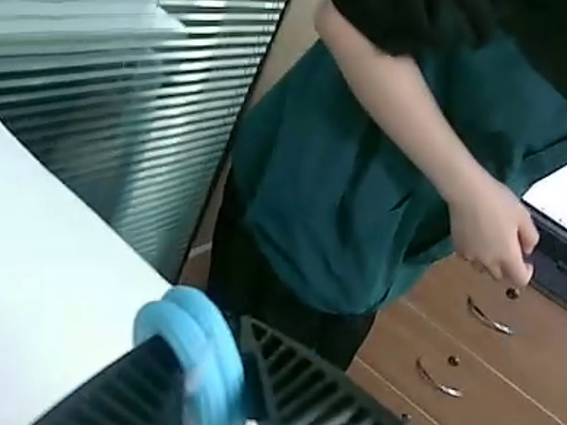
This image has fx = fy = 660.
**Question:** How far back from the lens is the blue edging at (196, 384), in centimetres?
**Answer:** About 11.9 centimetres

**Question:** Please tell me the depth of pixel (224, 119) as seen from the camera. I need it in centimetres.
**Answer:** About 120.1 centimetres

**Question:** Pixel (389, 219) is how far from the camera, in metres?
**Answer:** About 0.842 metres

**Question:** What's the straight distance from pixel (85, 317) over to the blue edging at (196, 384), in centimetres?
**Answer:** About 47.7 centimetres

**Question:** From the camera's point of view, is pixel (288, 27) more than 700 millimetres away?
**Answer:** Yes

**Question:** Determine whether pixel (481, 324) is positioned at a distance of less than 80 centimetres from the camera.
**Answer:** No

